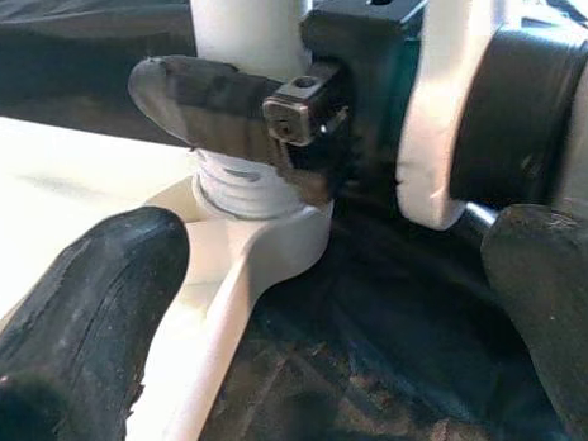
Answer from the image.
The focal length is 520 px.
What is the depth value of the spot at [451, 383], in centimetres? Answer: 15.0cm
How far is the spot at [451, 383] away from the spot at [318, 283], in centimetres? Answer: 5.3cm
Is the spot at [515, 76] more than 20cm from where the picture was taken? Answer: no
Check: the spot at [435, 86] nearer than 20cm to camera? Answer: yes
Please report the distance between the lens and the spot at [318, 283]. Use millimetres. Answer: 178mm
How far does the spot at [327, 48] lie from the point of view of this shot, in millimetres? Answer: 111mm
